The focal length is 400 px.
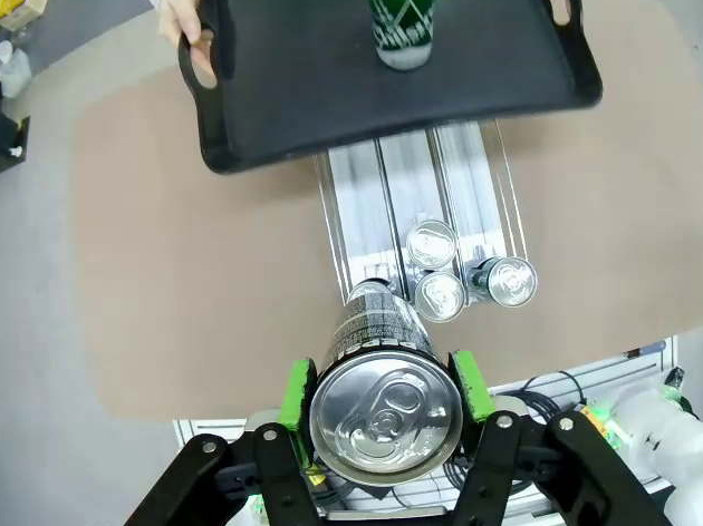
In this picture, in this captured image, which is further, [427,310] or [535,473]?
[427,310]

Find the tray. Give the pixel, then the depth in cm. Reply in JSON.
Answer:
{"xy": [309, 72], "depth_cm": 39.1}

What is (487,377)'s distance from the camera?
52.9 cm

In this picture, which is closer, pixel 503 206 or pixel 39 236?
pixel 503 206

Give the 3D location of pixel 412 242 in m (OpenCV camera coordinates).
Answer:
(0.061, -0.021, 0.404)

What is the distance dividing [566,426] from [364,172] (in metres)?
0.478

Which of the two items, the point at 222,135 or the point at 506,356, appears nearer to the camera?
the point at 222,135

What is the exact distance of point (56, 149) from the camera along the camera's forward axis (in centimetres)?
161.9

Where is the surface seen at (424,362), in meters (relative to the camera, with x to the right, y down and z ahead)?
(0.024, 0.032, 0.128)

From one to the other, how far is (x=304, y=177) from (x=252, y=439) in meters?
0.484

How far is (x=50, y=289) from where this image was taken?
162.4 cm

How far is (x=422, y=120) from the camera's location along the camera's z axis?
37.9 centimetres

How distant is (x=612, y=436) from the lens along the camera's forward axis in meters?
0.596

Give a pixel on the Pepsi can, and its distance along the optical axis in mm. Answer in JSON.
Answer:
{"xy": [385, 408], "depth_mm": 128}

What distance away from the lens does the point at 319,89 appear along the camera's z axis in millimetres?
390

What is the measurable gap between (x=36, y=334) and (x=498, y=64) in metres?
2.290

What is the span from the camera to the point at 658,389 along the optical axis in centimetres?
59.9

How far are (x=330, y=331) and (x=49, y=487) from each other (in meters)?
2.457

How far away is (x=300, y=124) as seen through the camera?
39.5cm
